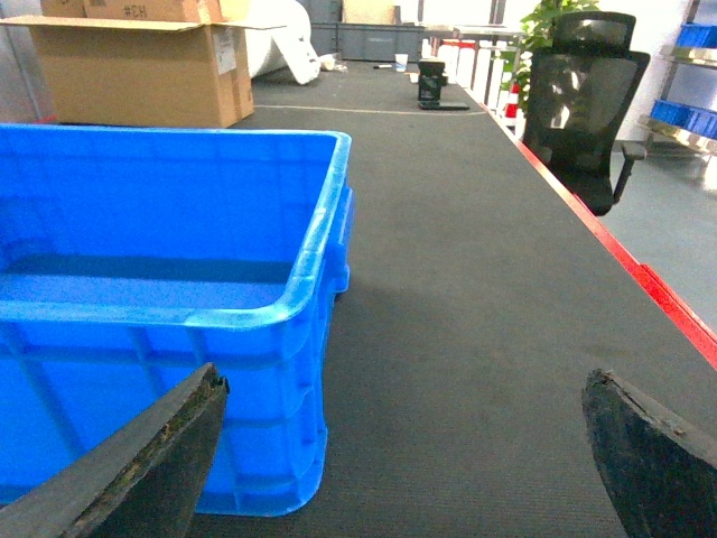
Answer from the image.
Input: What's the distance from my viewpoint to the point at (74, 398)?
Output: approx. 22.6 cm
Input: Locate the office chair and estimate the distance from the camera (cm).
Output: (577, 107), 196.6 cm
